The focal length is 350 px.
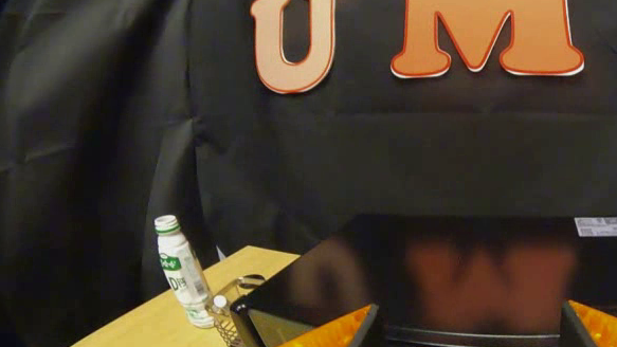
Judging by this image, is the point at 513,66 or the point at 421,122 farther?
the point at 421,122

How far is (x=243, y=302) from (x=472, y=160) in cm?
47.4

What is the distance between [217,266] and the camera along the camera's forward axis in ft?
2.34

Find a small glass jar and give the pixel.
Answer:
(228, 326)

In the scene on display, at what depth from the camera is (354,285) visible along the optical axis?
20.5 cm

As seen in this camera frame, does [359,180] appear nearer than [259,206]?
Yes

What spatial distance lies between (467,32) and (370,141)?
288mm

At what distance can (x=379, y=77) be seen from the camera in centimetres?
61.1

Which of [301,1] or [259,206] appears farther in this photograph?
[259,206]

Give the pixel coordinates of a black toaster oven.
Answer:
(477, 267)

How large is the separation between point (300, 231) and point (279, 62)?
1.428 ft

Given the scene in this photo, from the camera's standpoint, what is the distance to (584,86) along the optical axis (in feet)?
1.29

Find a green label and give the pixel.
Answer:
(170, 263)

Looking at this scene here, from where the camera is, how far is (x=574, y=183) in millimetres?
434

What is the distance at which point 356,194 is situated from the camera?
0.69 m

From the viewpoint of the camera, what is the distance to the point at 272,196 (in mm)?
845

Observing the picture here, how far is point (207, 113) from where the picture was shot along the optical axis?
3.057 ft

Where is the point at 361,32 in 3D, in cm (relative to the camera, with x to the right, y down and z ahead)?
(8.0, -30.9, 61.7)

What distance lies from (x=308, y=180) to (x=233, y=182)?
0.853 feet

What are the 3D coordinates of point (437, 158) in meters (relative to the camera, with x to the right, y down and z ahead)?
(0.223, -0.031, 0.573)
